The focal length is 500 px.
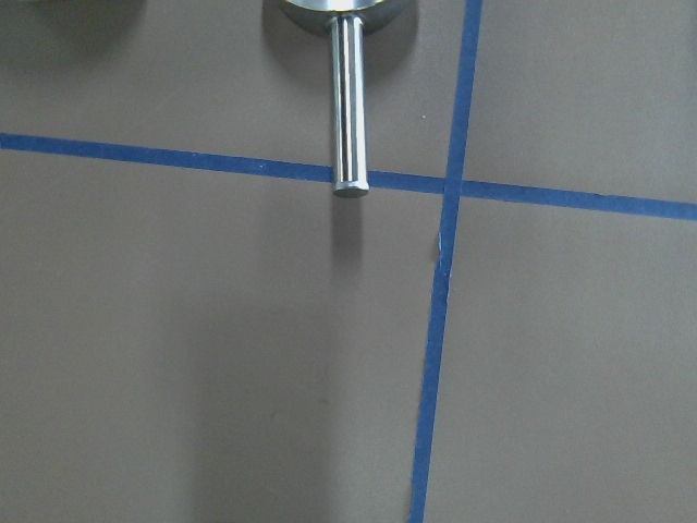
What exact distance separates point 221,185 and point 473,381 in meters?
0.195

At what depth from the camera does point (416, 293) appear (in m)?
0.306

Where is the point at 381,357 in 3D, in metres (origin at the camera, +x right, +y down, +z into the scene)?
(0.019, 0.060, 0.306)

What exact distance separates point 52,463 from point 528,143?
0.355 meters

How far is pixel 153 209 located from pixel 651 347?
31.5 cm

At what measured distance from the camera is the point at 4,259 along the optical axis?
12.52 inches

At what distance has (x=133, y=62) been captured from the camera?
1.039ft

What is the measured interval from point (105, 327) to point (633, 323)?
0.323m

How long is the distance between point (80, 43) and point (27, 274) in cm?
15.0

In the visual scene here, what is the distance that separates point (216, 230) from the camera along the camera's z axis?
0.313 metres

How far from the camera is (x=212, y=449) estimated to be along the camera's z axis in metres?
0.310

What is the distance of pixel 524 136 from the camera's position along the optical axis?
30.6cm

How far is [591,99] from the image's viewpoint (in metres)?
0.305

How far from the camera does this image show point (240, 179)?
12.31 inches

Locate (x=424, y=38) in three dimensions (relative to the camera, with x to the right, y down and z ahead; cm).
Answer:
(4.6, -13.6, 30.9)

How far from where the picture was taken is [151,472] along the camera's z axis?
311 mm

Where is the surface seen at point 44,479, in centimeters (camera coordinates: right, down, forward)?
(-19.2, 13.8, 31.4)

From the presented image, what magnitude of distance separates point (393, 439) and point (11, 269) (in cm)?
26.2
